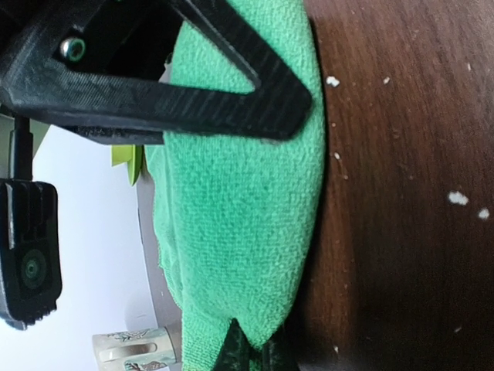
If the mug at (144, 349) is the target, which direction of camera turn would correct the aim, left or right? Left
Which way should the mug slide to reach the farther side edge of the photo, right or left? Right
